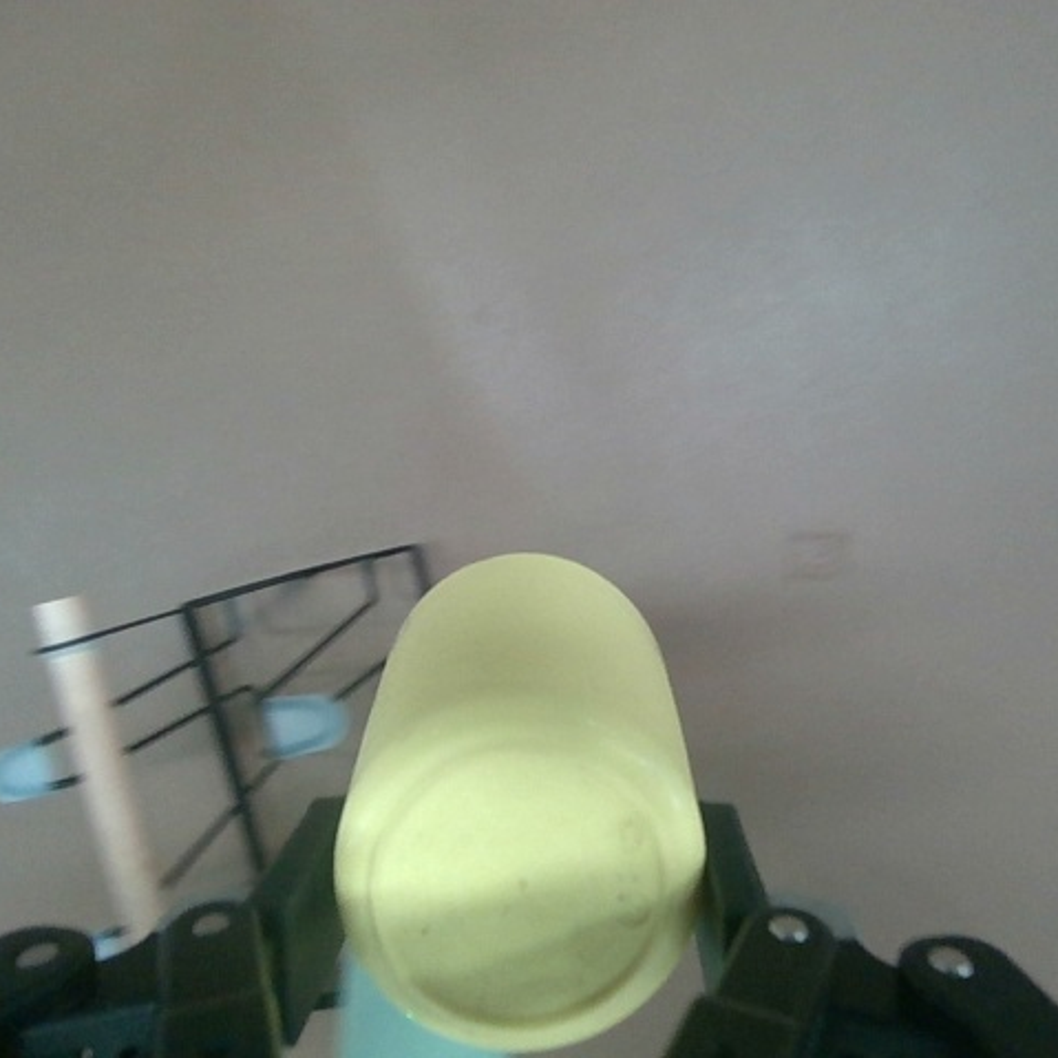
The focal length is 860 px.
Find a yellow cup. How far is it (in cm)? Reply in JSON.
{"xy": [520, 847], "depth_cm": 12.4}
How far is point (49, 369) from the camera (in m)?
0.454
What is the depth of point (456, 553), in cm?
43.2
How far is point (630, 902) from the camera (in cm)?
12.6
